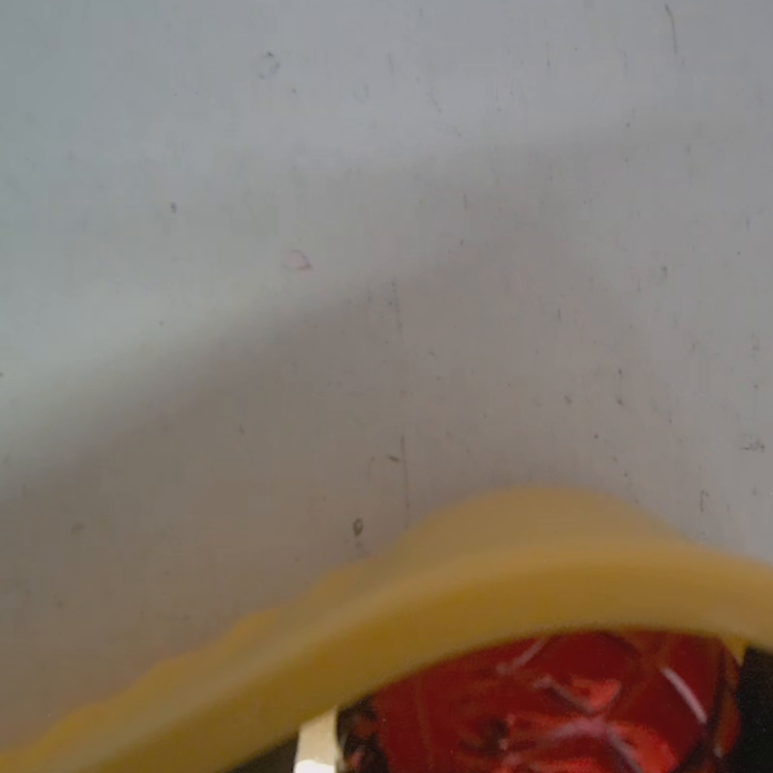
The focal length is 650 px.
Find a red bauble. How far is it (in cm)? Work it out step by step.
Position in the image: (553, 744)
Edge pixels: (338, 750), (734, 750)
Size in pixels = 734 − 338 = 396 px
Physical size ≈ 4.7 cm
Distance from the camera = focal length × physical size / size in pixels = 650 × 4.7 / 396 = 7.7 cm
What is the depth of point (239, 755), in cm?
7.2
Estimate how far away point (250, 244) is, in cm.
11.6
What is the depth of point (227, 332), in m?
0.116
